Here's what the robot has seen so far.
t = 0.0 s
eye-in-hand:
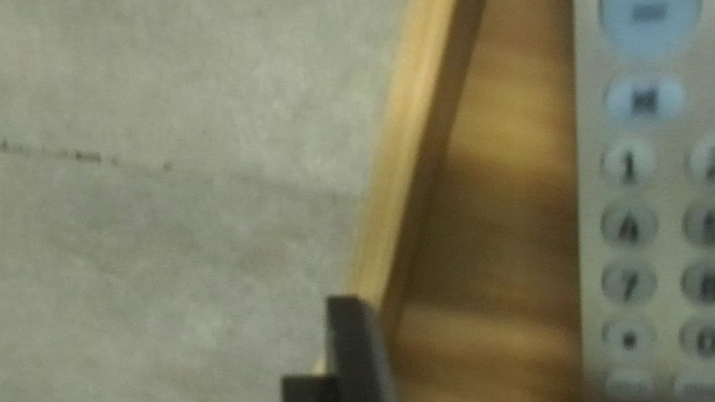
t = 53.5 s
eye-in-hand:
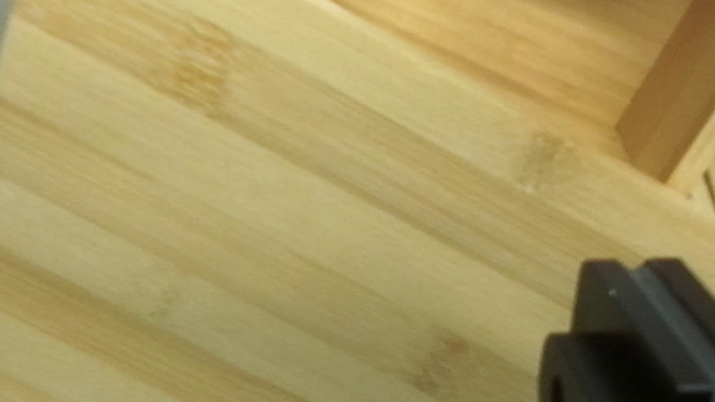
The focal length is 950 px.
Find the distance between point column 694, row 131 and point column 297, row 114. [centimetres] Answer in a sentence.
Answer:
Point column 694, row 131 and point column 297, row 114 sit about 9.3 centimeters from each other.
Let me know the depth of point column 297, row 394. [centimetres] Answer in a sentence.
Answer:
Relative to the camera, point column 297, row 394 sits at a depth of 26.7 centimeters.
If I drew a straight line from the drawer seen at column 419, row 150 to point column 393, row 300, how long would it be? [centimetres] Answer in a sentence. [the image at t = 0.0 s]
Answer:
Going straight from the drawer seen at column 419, row 150 to point column 393, row 300 covers 4.3 centimeters.
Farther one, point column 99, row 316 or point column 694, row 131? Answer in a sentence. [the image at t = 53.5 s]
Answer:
Ranking point column 99, row 316 and point column 694, row 131 by depth, the farther comes out as point column 99, row 316.
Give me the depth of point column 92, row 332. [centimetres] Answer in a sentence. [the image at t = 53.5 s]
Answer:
The distance from the camera to point column 92, row 332 is 26.9 centimeters.
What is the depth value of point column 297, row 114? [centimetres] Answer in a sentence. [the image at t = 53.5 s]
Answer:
The camera is separated from point column 297, row 114 by 23.0 centimeters.
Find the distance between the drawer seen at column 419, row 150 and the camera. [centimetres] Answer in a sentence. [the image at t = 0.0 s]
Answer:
The depth at the drawer seen at column 419, row 150 is 15.5 centimeters.
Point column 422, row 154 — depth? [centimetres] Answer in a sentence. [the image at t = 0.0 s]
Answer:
The z-distance from the camera to point column 422, row 154 is 16.2 centimeters.
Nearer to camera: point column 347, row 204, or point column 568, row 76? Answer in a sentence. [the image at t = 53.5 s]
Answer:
Between point column 347, row 204 and point column 568, row 76, the lens is nearest to point column 347, row 204.
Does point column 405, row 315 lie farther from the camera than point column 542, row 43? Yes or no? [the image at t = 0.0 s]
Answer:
yes
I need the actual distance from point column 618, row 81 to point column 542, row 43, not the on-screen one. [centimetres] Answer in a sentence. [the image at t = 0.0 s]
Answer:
The estimated distance from point column 542, row 43 to point column 618, row 81 is 2.8 centimeters.
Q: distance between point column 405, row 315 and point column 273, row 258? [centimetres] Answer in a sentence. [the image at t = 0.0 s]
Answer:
A straight line from point column 405, row 315 to point column 273, row 258 would be 13.8 centimeters long.
